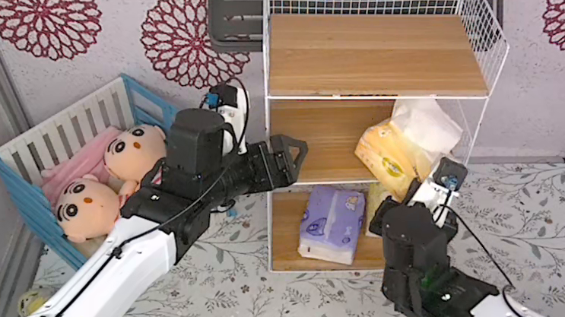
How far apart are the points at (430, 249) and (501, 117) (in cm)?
72.9
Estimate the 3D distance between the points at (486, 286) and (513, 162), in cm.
71.1
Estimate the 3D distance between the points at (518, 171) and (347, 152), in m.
0.536
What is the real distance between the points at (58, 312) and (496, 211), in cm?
92.2
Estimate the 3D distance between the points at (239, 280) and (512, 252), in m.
0.527
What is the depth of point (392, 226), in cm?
61.9
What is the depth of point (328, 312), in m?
1.009
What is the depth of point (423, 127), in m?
0.826
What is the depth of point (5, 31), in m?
1.038
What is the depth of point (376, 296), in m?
1.029
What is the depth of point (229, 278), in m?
1.050
